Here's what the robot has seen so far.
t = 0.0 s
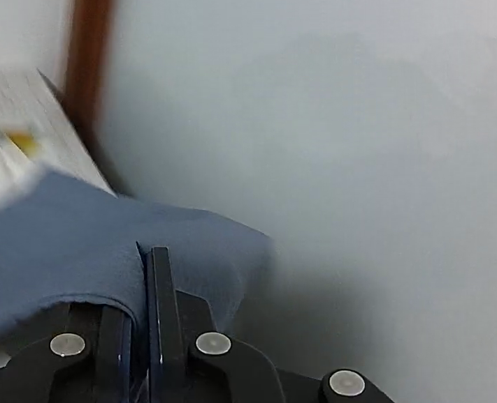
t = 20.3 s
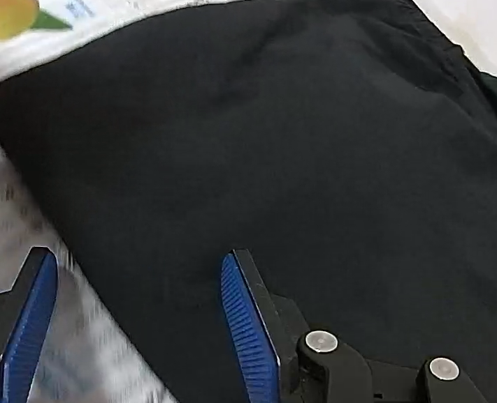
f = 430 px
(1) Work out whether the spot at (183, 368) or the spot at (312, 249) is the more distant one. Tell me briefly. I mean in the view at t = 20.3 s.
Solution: It's the spot at (312, 249).
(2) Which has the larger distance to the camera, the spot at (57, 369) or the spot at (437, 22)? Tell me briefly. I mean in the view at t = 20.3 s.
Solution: The spot at (437, 22), I'd say.
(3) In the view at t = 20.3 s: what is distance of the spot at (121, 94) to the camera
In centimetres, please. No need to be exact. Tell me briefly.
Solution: Maybe 16 centimeters.
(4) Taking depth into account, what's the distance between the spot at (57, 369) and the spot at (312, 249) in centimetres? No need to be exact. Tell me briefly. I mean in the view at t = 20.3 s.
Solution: Straight line: 10 centimeters.
